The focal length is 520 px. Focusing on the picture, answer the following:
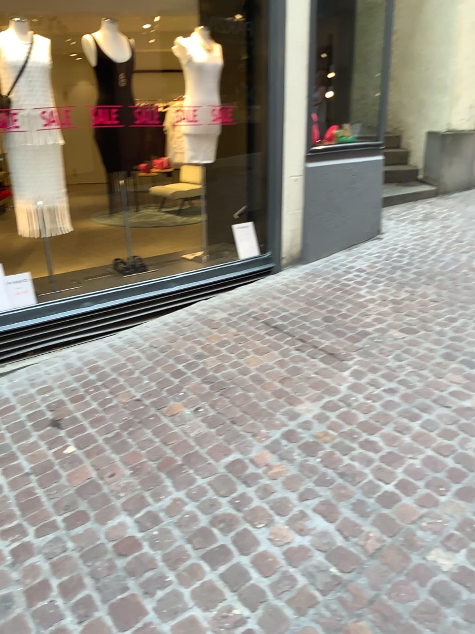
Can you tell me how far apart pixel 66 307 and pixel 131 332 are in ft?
1.51

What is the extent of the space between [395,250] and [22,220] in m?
3.15

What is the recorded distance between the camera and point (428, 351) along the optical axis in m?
3.10

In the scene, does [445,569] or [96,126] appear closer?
[445,569]

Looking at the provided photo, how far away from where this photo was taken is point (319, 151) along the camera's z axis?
4844 mm

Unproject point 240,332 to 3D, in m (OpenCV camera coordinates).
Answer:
(0.02, 0.15, 3.52)

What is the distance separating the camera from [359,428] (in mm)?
2494

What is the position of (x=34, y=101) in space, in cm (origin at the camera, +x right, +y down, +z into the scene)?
(-123, -127, 319)

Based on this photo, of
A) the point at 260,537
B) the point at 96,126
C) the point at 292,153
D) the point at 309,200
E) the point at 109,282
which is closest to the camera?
the point at 260,537

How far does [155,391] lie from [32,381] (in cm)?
78

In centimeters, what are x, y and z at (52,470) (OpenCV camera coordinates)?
(-84, 73, 238)

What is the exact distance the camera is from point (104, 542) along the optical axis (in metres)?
1.98

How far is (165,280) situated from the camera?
4.07m

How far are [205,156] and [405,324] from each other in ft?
6.79

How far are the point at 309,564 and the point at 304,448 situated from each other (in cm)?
63

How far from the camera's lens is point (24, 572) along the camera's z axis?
1886mm

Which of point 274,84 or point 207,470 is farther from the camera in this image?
point 274,84

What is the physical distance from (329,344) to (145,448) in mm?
1351

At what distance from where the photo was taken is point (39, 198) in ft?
11.2

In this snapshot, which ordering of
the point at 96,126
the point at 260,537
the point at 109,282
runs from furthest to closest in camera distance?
1. the point at 109,282
2. the point at 96,126
3. the point at 260,537

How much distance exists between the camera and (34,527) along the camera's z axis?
2.08 m

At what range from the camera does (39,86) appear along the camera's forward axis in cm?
319

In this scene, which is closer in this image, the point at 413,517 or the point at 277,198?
the point at 413,517
